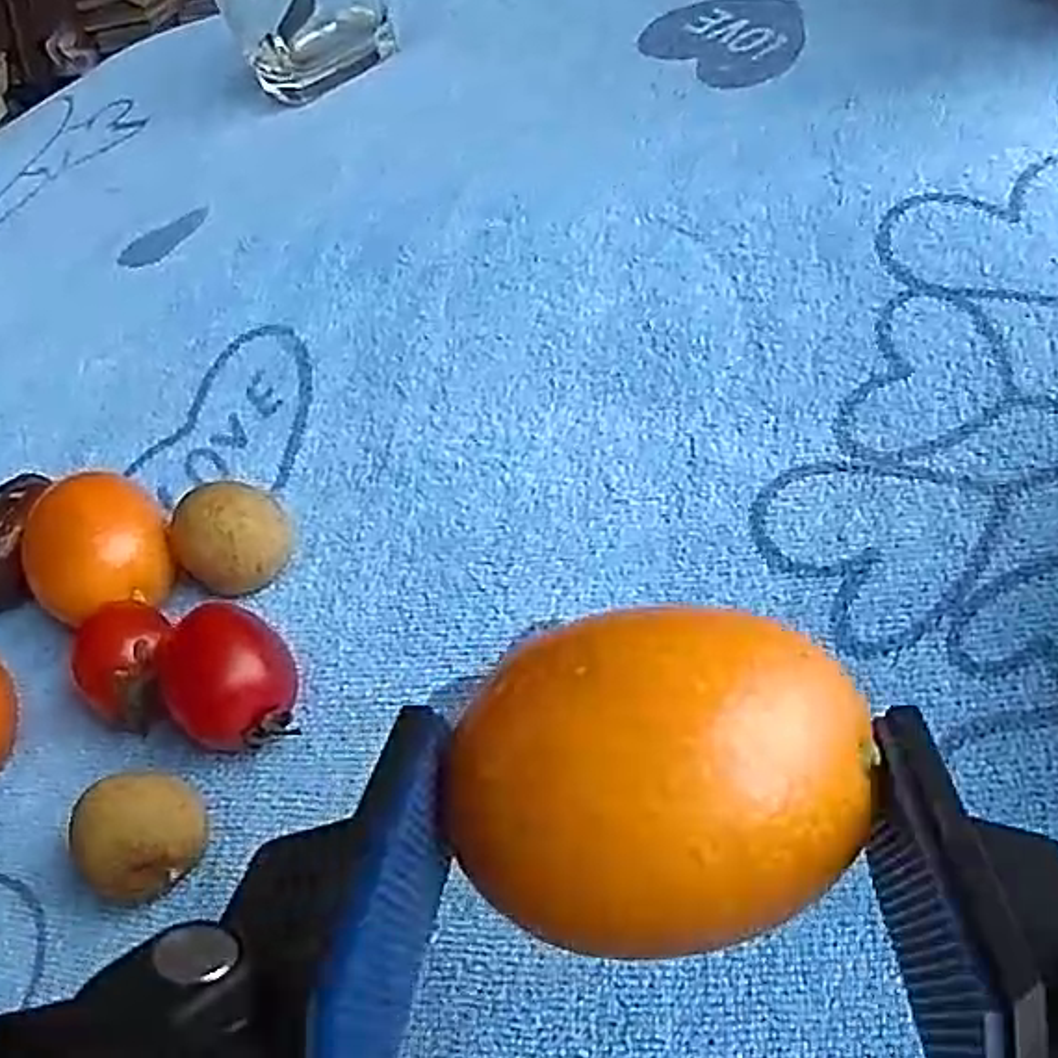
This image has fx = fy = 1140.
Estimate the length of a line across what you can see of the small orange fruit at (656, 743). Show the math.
Real size ≈ 3.4 cm
Opposite edges: (656, 607), (656, 956)
Size in the image = 956 − 607 = 349 px
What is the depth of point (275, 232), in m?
0.358
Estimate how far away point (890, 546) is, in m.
0.223
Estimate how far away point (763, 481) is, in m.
0.243
